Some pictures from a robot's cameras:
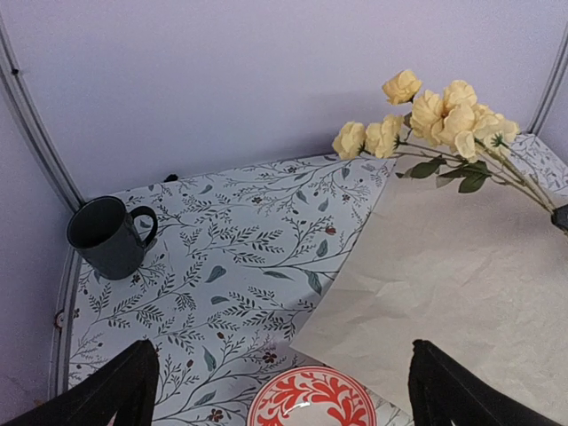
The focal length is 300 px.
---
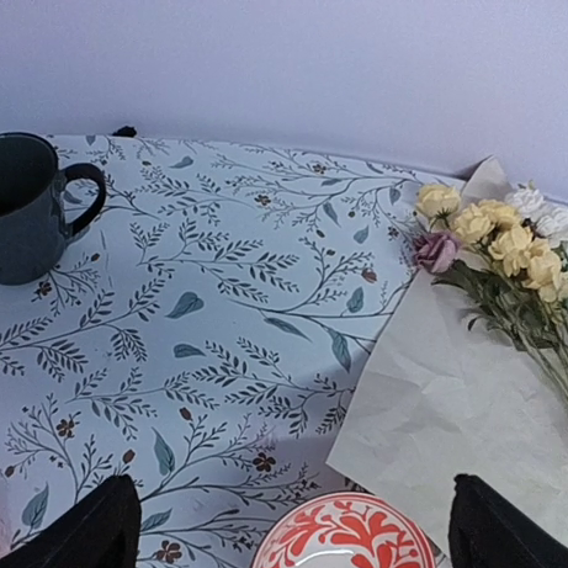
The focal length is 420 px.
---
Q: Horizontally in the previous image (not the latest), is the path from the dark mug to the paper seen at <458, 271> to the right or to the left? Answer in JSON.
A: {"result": "right"}
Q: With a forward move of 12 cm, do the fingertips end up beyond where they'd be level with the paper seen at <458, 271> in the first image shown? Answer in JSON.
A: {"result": false}
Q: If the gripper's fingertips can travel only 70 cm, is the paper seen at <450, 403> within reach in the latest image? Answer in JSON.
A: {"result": true}
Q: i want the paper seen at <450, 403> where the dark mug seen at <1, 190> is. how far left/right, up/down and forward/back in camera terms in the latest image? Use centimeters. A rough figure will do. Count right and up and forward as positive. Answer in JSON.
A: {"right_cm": -37, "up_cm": 18, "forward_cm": -7}
